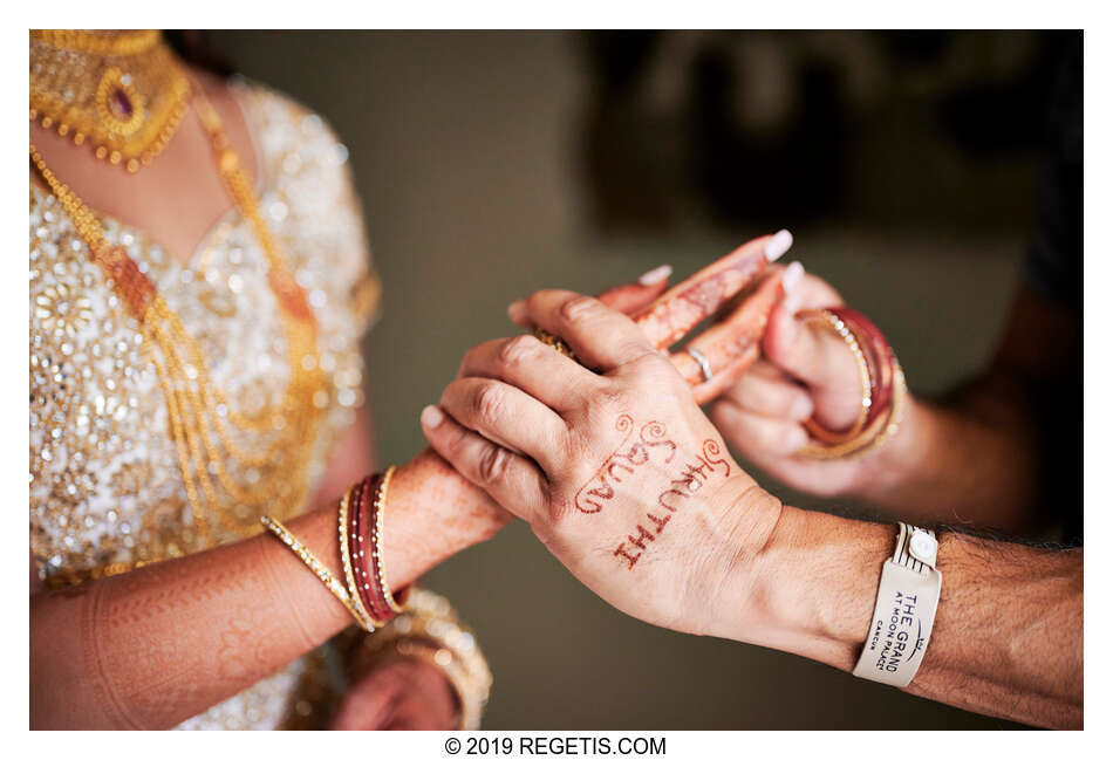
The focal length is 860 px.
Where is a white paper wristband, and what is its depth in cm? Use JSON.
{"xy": [902, 610], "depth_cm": 34.1}
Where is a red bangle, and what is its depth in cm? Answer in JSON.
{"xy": [377, 547], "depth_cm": 37.2}
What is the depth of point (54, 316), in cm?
38.0
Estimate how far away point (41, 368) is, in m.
0.376
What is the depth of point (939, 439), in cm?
48.5
